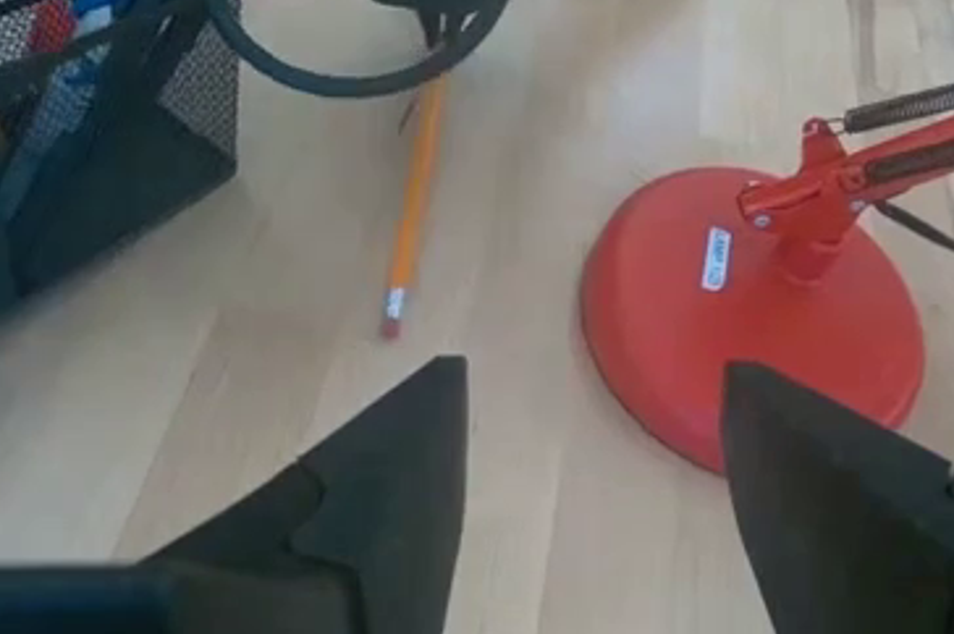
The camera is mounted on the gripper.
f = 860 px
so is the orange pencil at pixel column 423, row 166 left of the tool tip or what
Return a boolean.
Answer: true
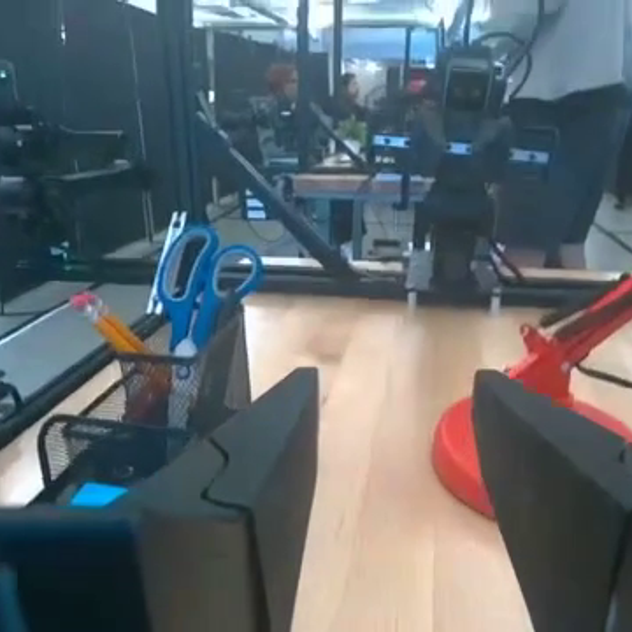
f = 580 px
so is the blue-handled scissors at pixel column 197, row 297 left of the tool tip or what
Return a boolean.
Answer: true
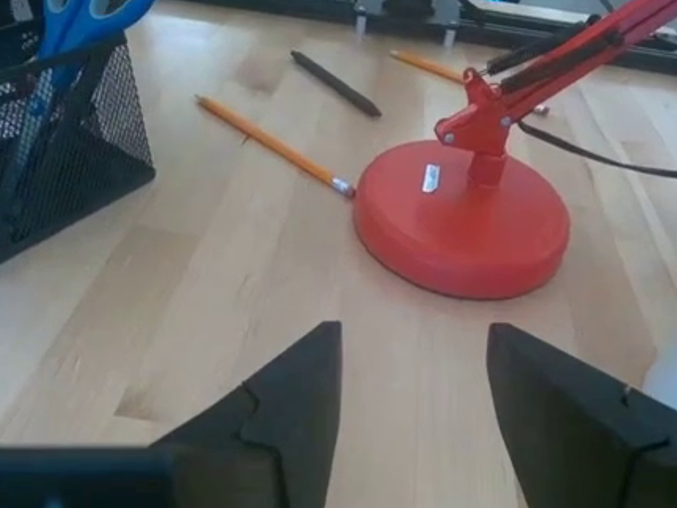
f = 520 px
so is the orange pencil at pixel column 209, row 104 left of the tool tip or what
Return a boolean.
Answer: true
